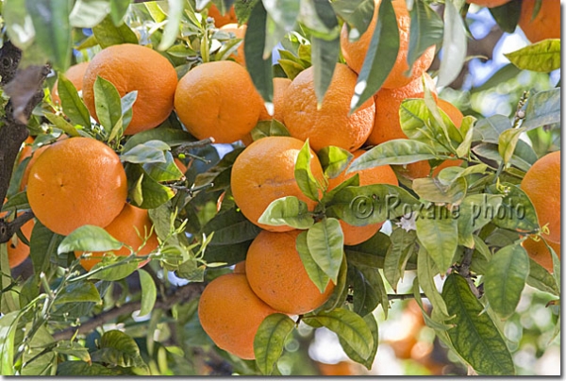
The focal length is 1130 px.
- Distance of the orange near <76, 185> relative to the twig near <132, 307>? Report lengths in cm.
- approx. 30.7 cm
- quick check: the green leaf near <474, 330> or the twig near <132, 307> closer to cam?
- the green leaf
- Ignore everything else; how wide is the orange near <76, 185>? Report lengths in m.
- approx. 0.074 m
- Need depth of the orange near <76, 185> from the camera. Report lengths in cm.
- approx. 82.4 cm
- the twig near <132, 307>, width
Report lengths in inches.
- approx. 0.4 in
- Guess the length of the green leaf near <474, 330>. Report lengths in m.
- approx. 0.080 m
